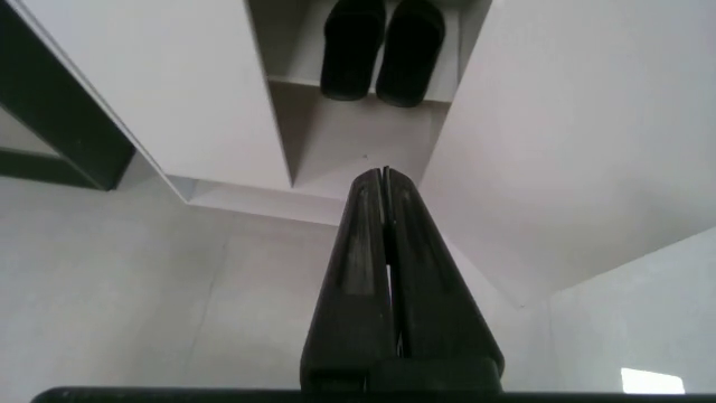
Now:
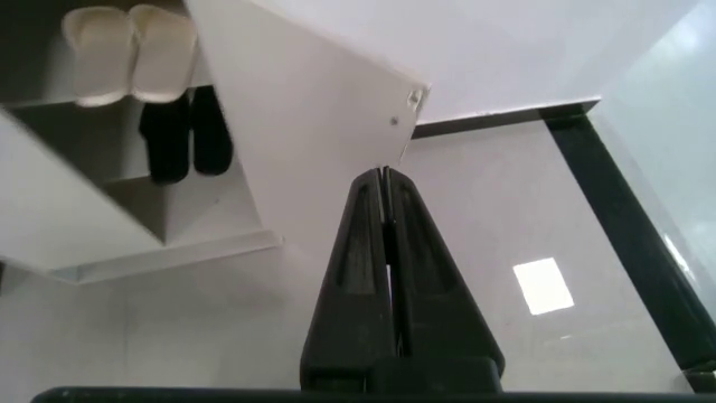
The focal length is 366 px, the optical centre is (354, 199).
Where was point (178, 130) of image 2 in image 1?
[367, 38]
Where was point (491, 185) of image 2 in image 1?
out of view
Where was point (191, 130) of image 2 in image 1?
[383, 46]
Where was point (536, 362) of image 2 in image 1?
out of view
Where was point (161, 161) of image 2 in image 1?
[338, 69]
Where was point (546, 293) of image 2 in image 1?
out of view
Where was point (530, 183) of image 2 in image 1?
out of view
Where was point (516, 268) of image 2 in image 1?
out of view
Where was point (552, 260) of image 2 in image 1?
out of view
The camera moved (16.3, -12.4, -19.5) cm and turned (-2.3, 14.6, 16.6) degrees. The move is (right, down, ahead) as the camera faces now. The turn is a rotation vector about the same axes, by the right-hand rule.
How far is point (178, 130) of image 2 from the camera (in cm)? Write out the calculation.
In image 1: (367, 38)
Lens distortion: small
Without the rotation = (367, 38) rotated by (2.3, -14.6, -16.6) degrees = (221, 30)
Shift in y = 30 - 130 = -100 px
Pixels from centre = 30 - 199 = -169 px
Depth = (focal length * move down - pixels from centre * move ahead) / shift = (366 * (-12.4) - (-169) * (-19.5)) / (-100) = (-4538.4 - 3295.5) / (-100) = -7833.9 / (-100) = 78.3 cm
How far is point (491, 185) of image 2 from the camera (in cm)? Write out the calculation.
In image 1: out of view, so can't triangulate
Depth by eye: about 121.6 cm
